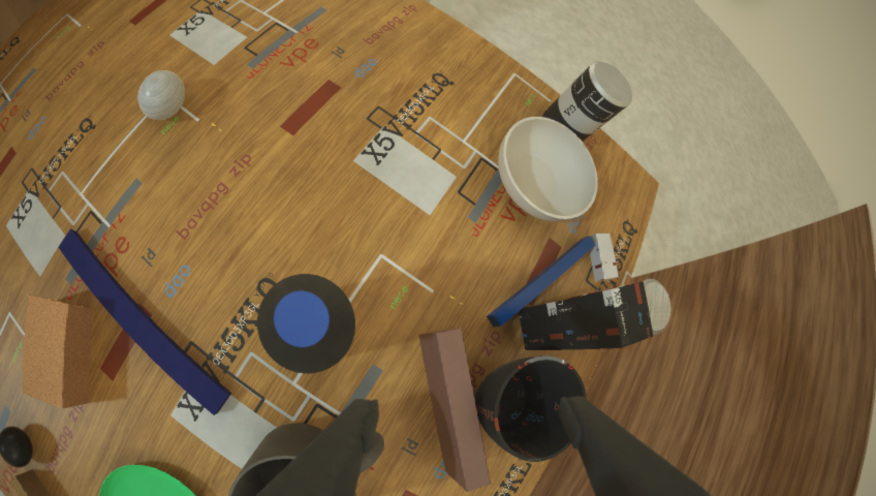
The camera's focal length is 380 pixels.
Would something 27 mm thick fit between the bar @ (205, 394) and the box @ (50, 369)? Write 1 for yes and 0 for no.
0
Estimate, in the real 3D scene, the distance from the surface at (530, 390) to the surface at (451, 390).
121 mm.
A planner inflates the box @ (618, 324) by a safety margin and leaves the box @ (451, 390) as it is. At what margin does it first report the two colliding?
92 mm.
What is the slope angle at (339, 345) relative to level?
59°.
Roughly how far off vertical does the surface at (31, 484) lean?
0°.
